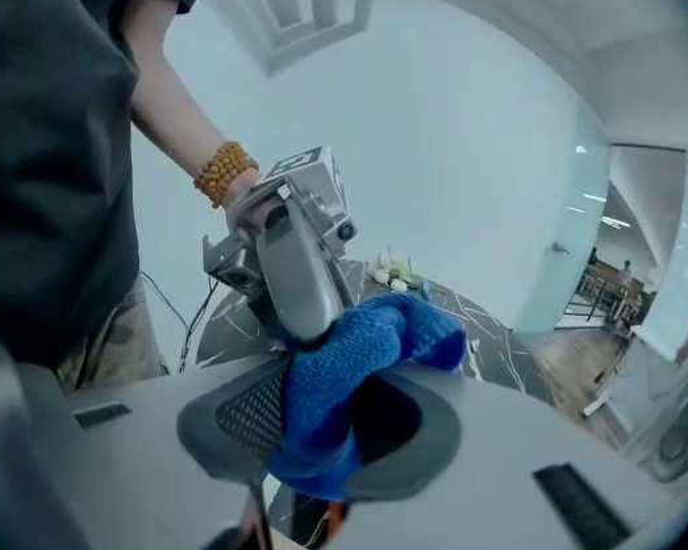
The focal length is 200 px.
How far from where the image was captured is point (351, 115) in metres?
0.91

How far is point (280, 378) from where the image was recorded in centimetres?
8.6

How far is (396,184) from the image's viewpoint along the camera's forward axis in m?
1.05

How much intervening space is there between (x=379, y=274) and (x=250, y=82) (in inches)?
47.44

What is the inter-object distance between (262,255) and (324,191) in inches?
2.98

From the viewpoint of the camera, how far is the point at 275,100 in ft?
2.80

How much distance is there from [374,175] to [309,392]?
1139 mm

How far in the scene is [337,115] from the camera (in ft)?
2.98

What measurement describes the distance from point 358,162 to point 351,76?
0.53 meters

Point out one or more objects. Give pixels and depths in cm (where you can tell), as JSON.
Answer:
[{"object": "bead band", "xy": [225, 171]}, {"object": "cloth", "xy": [342, 384], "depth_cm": 8.5}]

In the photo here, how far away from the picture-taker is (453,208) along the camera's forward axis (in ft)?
3.64

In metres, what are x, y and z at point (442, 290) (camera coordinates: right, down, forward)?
(0.369, 0.060, 0.717)

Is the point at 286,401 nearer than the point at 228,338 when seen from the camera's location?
Yes

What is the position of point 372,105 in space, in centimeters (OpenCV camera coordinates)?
(18.5, -94.0, 89.4)

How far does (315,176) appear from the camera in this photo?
0.463 ft

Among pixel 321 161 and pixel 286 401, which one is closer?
pixel 286 401

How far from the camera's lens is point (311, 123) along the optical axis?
3.008ft

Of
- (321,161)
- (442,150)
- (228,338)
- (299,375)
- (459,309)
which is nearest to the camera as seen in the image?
(299,375)
